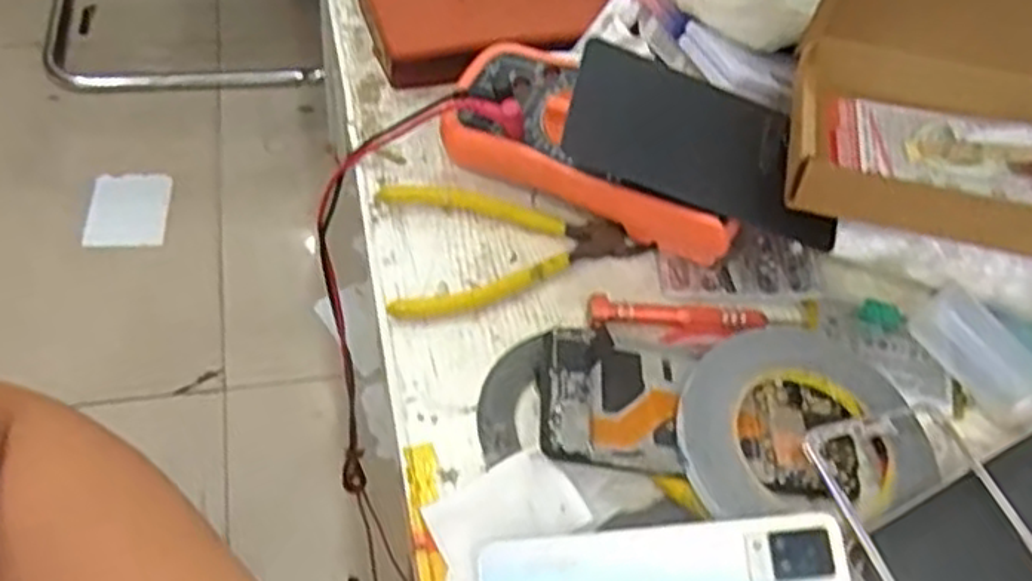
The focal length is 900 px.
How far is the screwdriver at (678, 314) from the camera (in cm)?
47.4
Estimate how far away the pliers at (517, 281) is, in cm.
49.8
